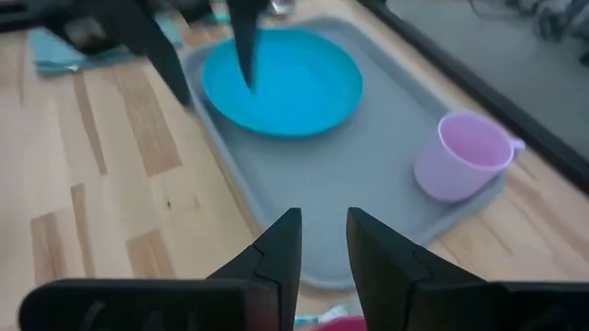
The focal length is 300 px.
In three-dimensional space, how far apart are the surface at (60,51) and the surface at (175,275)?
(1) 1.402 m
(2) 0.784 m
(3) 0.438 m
(3) 0.438 m
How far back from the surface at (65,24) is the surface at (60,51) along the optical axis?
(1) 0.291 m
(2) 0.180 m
(1) 0.291 m
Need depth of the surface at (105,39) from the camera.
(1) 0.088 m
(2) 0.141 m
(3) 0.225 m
(3) 0.225 m
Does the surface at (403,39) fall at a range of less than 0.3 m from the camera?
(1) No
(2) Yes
(1) No
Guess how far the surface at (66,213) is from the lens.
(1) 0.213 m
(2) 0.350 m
(2) 0.350 m
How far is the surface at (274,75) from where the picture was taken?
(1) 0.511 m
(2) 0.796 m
(1) 0.511 m
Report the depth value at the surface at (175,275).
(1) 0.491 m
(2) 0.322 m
(2) 0.322 m
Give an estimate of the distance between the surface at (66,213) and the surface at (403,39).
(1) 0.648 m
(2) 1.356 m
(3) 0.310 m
(1) 0.648 m
